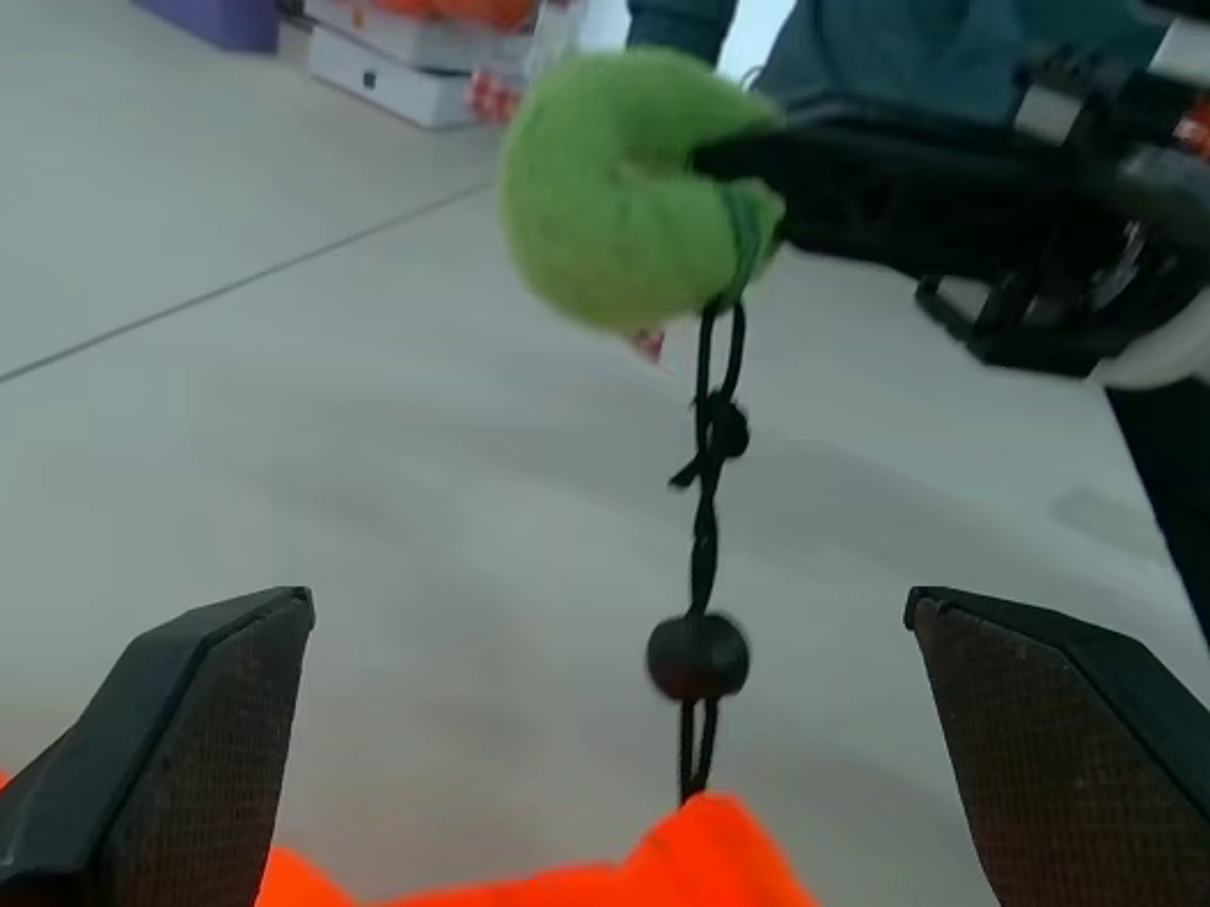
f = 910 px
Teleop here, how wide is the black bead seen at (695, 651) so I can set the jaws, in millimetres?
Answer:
Around 16 millimetres.
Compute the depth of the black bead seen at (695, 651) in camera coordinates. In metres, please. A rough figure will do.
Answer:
Around 0.14 metres.
